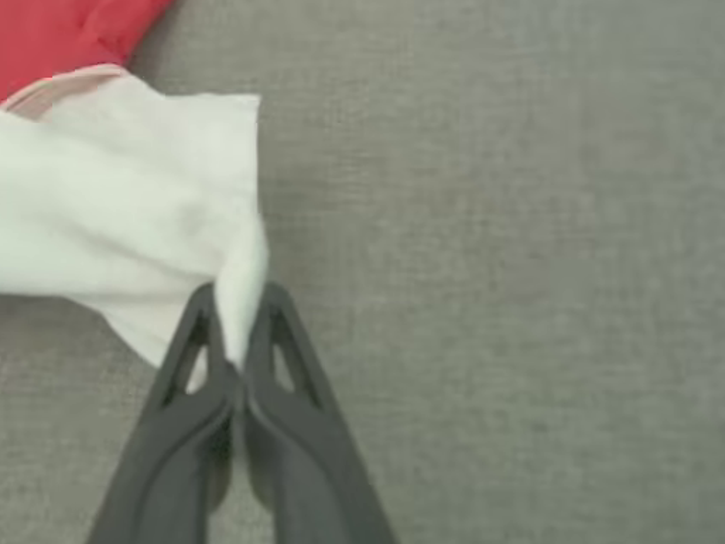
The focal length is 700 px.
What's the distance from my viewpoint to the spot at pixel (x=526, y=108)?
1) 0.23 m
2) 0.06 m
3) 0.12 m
1
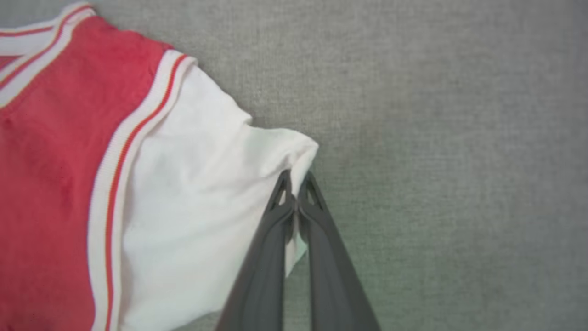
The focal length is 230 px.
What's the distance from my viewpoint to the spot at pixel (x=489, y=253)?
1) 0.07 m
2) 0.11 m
2
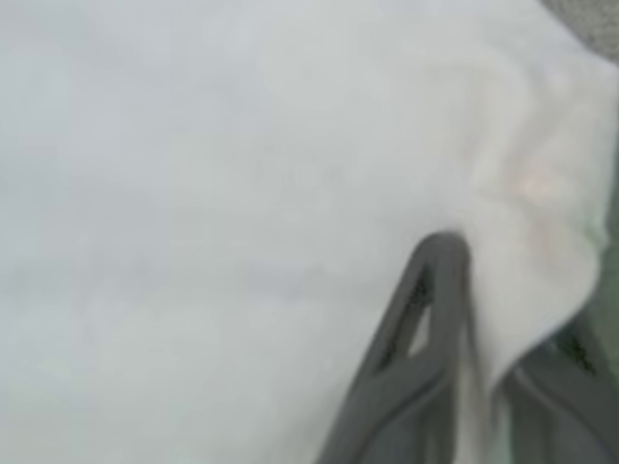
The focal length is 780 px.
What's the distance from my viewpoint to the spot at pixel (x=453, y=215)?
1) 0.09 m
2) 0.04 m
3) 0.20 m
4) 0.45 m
1
